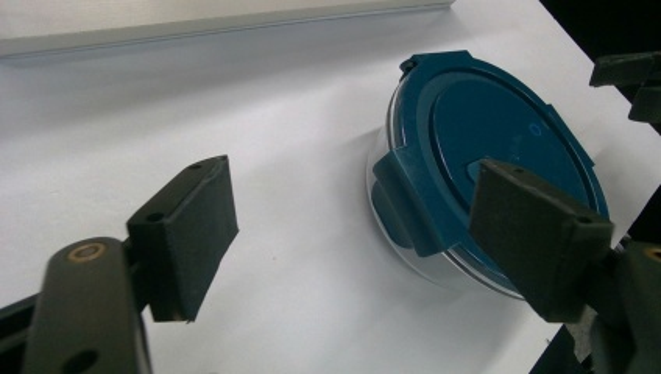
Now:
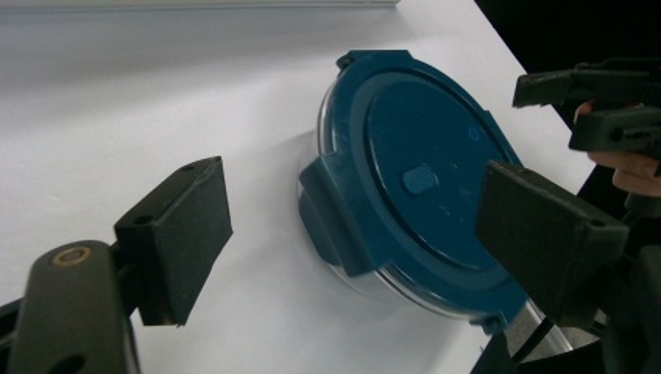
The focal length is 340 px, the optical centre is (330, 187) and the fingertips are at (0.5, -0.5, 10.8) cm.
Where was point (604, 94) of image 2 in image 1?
out of view
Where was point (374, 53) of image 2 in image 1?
[436, 56]
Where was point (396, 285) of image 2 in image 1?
[464, 266]
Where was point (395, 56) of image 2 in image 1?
[455, 57]
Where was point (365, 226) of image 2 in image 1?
[435, 211]
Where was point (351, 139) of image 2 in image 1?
[419, 134]
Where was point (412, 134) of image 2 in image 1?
[474, 129]
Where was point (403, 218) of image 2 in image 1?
[469, 205]
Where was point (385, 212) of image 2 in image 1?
[452, 200]
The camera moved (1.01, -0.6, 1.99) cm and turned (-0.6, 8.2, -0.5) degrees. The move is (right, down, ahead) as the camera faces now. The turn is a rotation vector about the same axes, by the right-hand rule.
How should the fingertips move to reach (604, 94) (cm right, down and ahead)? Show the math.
In image 1: out of view, so can't triangulate
Depth ≈ 24.0 cm
Right of the camera ≈ 19.6 cm
Down from the camera ≈ -6.7 cm
Offset = (right, down, depth) − fingertips = (19.6, -6.7, 24.0) − (0.5, -0.5, 10.8) = (19.1, -6.2, 13.2) cm
Would closing now pinch that exact spot? no
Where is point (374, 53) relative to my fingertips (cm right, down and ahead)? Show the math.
In image 1: (436, 56)
Lens distortion: small
Without the rotation = (436, 56) rotated by (0.6, -8.2, 0.5) degrees = (386, 57)
Parallax in x = 386 − 374 = 12 px
Pixels from centre = 386 − 330 = 56 px
Depth = (focal length × move right − pixels from centre × move ahead) ÷ parallax = (340 × 1.01 − 56 × 1.99) ÷ 12 = (343.4 − 111.44) ÷ 12 = 231.96 ÷ 12 = 19.3 cm
Right of the camera = (x − centre x) × depth ÷ focal length = (374 − 330) × 19.3 ÷ 340 = 2.5 cm
Down from the camera = (y − centre y) × depth ÷ focal length = (53 − 187) × 19.3 ÷ 340 = -7.6 cm
Offset = (right, down, depth) − fingertips = (2.5, -7.6, 19.3) − (0.5, -0.5, 10.8) = (2.0, -7.1, 8.5) cm
Would closing now pinch that exact spot? no
